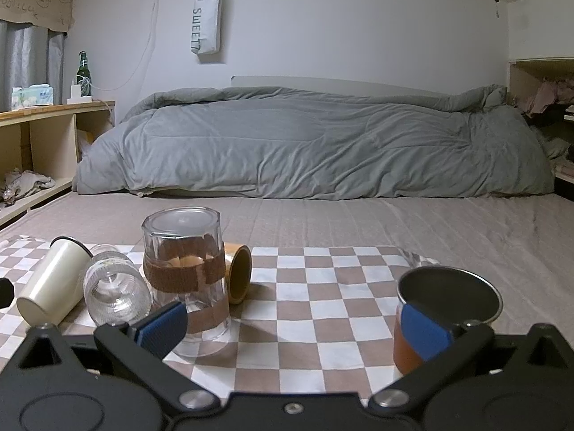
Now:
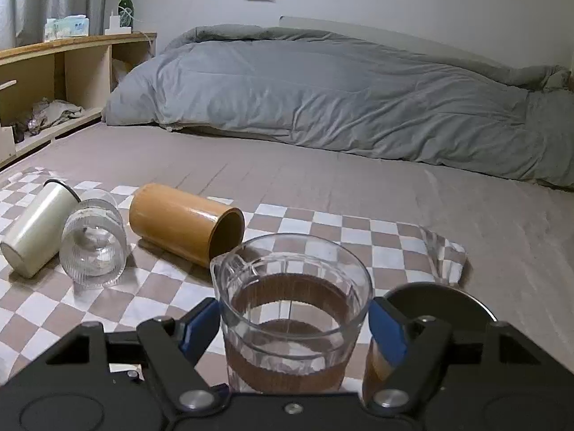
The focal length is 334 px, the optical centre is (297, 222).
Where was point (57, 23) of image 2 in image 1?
[23, 92]
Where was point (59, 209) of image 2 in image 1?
[72, 263]
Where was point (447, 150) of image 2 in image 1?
[403, 182]
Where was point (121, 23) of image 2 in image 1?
[82, 93]
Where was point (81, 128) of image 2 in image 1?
[54, 198]
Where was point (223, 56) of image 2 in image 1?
[184, 120]
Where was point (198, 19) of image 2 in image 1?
[154, 86]
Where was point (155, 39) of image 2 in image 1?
[114, 108]
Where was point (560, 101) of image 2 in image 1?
[501, 116]
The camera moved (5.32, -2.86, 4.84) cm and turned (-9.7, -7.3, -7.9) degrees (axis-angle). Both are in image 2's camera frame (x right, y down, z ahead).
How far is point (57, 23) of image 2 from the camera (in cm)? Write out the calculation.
Match in image 1: (23, 92)
Lens distortion: too large to triangulate
Depth by eye ≈ 78.9 cm
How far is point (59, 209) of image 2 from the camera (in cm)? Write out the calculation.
Match in image 1: (72, 263)
Lens distortion: too large to triangulate
Depth by eye ≈ 31.7 cm
